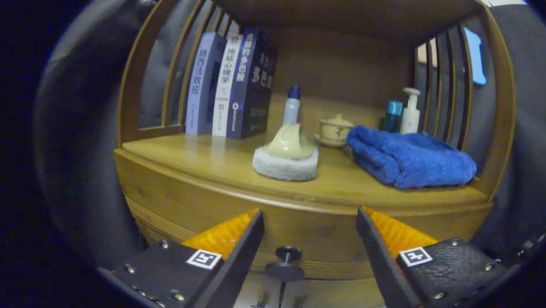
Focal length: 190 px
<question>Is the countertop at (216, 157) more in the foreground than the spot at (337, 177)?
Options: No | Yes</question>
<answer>No</answer>
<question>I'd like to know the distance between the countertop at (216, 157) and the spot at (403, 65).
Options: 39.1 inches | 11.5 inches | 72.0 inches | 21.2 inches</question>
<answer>21.2 inches</answer>
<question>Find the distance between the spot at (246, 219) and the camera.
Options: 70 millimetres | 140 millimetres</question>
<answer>140 millimetres</answer>
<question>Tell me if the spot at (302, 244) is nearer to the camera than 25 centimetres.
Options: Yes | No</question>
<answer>Yes</answer>
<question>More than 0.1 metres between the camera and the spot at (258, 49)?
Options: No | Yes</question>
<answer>Yes</answer>
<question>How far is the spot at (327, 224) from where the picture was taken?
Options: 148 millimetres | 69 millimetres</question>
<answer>148 millimetres</answer>
